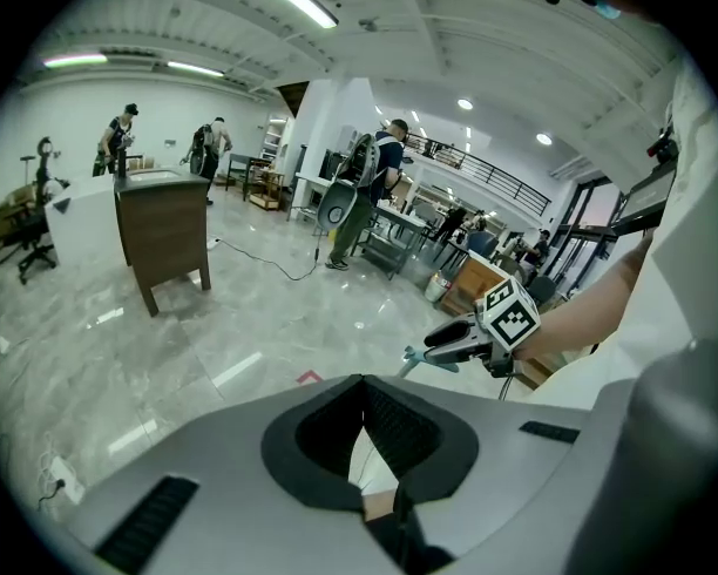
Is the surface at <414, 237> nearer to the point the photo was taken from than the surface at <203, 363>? no
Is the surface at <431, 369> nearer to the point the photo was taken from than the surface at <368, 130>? yes
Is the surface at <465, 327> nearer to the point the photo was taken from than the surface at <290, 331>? yes
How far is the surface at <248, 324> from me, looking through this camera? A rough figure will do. That's 0.99 metres.
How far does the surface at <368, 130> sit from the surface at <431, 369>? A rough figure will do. My estimate is 5.69 metres.
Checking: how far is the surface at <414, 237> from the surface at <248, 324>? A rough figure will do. That's roughly 1.93 metres.
